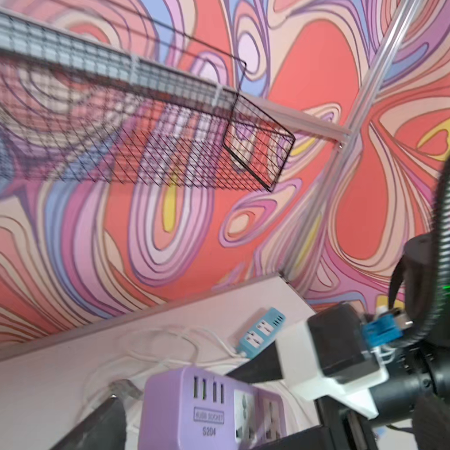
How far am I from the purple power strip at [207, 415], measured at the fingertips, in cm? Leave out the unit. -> 11.5
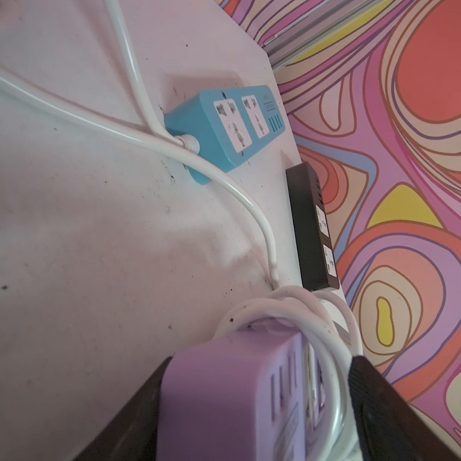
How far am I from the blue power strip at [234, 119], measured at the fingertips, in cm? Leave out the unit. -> 16.0
